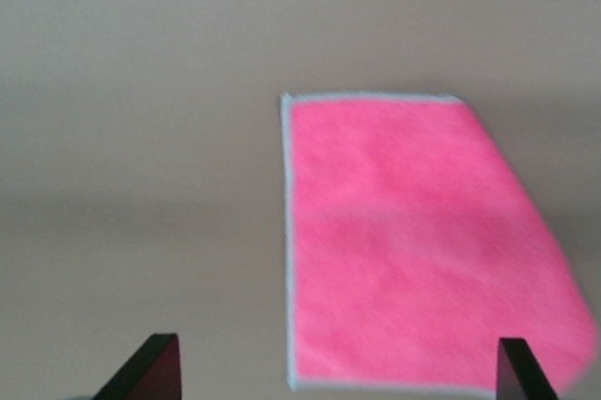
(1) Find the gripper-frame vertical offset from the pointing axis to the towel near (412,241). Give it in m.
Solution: Down by 0.031 metres.
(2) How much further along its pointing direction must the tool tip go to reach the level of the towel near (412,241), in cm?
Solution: About 22.6 centimetres.
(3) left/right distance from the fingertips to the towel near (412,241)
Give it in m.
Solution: Right by 0.036 metres.
